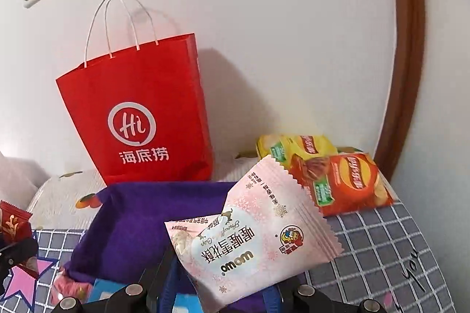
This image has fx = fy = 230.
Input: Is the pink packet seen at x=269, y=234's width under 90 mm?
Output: Yep
